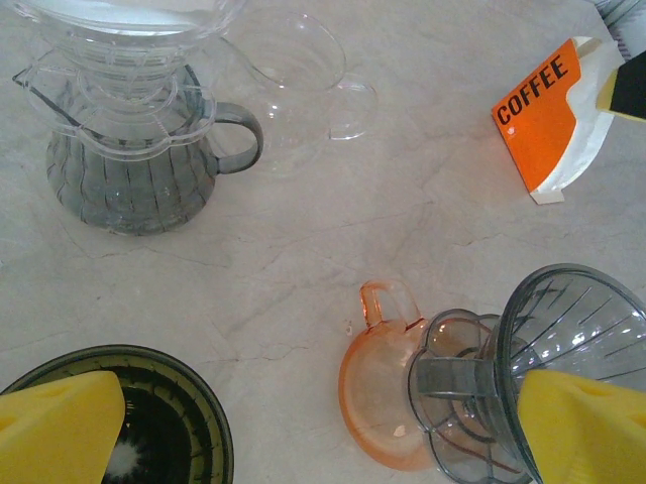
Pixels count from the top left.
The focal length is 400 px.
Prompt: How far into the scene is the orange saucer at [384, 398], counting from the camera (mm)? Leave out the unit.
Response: 295

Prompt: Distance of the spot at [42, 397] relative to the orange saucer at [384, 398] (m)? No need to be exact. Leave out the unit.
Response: 0.26

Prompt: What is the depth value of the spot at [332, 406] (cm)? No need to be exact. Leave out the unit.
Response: 28

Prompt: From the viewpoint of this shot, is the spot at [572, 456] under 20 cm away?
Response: Yes.

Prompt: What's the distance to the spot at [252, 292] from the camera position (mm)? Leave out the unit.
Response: 293

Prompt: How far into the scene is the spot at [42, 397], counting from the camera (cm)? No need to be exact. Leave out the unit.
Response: 8

